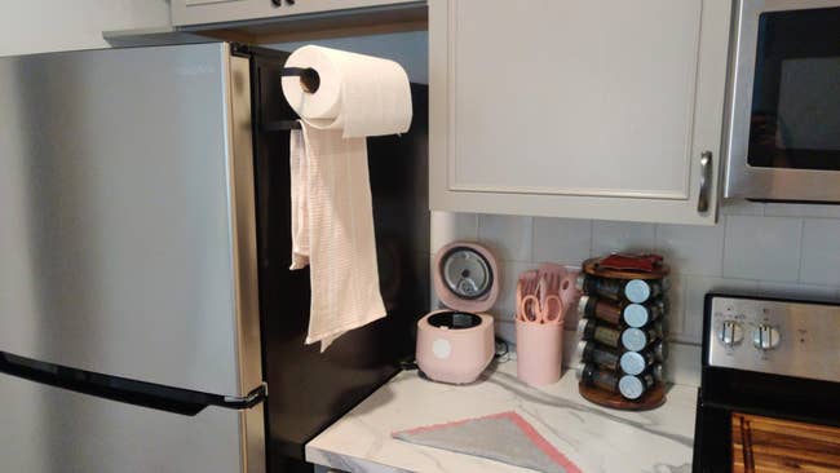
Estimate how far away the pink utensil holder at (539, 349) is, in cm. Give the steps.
Opposite edges: (538, 322), (538, 386)
Actual size ≈ 14.6 cm
Size in pixels = 386 - 322 = 64 px
Focal length ≈ 620 px
Distance from the camera = focal length · actual size / size in pixels = 620 · 14.6 / 64 = 141.4 cm
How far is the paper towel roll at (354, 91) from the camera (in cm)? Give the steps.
Opposite edges: (280, 81), (412, 107)
Actual size ≈ 22.0 cm
Size in pixels = √((412 - 280)² + (107 - 81)²) = 135 px
Distance from the camera = focal length · actual size / size in pixels = 620 · 22.0 / 135 = 101.0 cm
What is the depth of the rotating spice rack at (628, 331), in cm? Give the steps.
Opposite edges: (623, 253), (623, 409)
Actual size ≈ 33.4 cm
Size in pixels = 409 - 253 = 156 px
Distance from the camera = focal length · actual size / size in pixels = 620 · 33.4 / 156 = 132.7 cm
